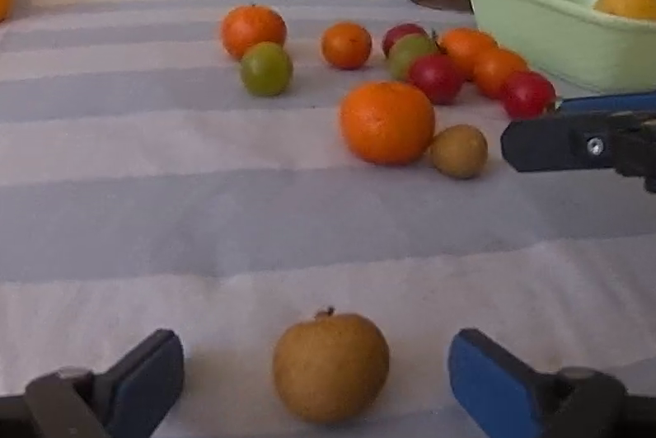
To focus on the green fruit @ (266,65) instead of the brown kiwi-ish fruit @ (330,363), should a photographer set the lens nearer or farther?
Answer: farther
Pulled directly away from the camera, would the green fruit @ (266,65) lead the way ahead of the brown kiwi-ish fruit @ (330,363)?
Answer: yes
